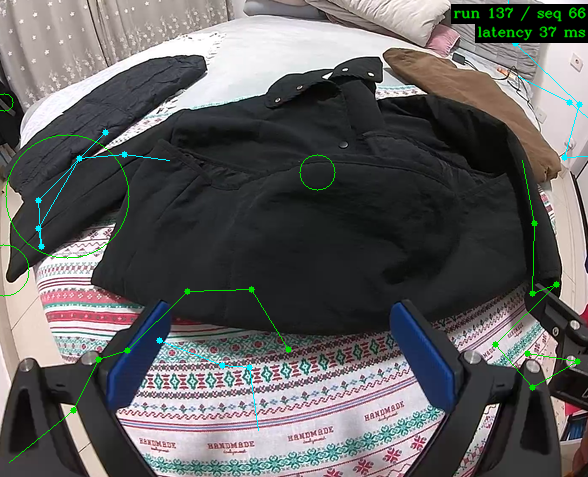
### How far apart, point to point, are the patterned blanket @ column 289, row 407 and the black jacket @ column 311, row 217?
15.6 cm.

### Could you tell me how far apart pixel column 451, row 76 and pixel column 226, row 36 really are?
95.2 cm.

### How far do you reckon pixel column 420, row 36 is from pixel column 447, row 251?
125.0 cm.

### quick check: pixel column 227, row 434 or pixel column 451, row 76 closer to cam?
Pixel column 227, row 434.

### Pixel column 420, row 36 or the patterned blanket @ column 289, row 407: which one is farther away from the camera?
Pixel column 420, row 36.

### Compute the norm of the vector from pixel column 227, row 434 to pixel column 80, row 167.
47.1 cm.

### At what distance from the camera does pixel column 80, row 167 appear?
33.8 cm.

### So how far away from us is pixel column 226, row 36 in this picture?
89.0 cm.

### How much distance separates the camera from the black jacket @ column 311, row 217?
19.1 cm.

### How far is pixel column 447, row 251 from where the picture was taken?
21.5 cm.

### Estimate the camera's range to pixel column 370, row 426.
17.1 cm.

